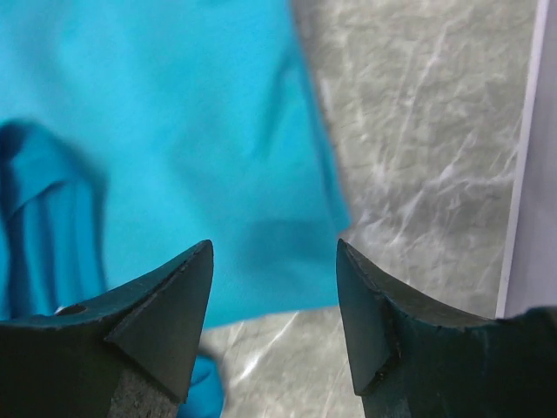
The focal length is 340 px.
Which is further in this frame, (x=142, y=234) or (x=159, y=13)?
(x=142, y=234)

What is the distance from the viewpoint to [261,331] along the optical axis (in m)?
0.22

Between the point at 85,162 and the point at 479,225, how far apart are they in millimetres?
224

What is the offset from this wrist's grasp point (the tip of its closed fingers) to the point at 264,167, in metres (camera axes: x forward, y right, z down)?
(0.026, -0.005, -0.039)

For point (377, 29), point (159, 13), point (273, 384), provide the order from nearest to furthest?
point (159, 13), point (377, 29), point (273, 384)

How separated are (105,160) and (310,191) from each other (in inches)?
4.22

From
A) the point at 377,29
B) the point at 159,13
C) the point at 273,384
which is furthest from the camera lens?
the point at 273,384

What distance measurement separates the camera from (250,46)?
16.4 centimetres

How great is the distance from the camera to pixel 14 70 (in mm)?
176

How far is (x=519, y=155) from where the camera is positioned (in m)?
0.19

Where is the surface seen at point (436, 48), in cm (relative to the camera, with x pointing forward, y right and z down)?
(18.3, 8.2, -8.6)

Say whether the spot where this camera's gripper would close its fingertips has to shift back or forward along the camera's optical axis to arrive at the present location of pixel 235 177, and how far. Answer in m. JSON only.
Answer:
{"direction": "forward", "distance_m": 0.028}

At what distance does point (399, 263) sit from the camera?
0.21 metres

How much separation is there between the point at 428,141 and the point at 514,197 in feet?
0.20

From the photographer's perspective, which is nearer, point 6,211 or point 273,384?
point 6,211

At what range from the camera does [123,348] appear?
6.9 cm

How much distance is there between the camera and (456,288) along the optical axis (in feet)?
0.69

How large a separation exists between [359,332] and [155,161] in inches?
5.14

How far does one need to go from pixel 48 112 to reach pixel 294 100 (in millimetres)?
127

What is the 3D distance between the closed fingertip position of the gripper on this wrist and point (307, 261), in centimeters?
4.3

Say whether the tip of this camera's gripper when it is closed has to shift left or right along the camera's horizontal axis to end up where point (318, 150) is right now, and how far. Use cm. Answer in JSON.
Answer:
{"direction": "right", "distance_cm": 2.3}

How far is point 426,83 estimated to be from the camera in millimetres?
187

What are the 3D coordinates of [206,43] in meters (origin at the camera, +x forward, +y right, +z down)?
(0.164, -0.038, -0.079)

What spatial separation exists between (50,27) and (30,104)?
1.57 inches

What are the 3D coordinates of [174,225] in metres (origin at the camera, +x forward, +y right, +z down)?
(0.181, -0.059, 0.009)

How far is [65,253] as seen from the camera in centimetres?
17.9
